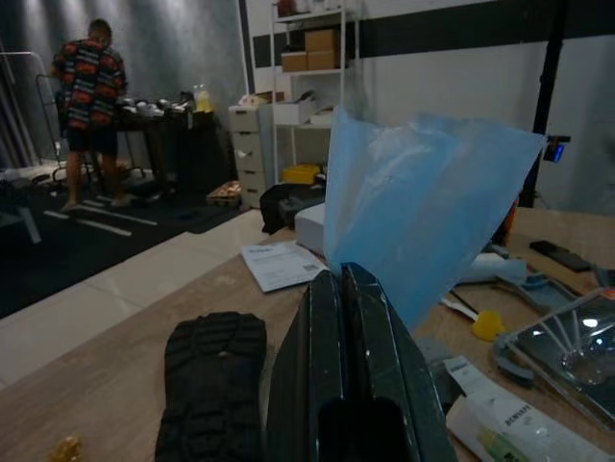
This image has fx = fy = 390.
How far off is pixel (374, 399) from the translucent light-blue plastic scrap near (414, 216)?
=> About 0.072 metres.
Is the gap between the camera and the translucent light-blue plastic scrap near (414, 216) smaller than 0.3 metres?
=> Yes.
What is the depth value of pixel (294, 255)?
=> About 0.578 metres.
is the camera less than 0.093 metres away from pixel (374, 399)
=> Yes.
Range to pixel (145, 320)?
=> About 0.452 metres.
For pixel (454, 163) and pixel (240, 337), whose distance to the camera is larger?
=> Pixel (240, 337).
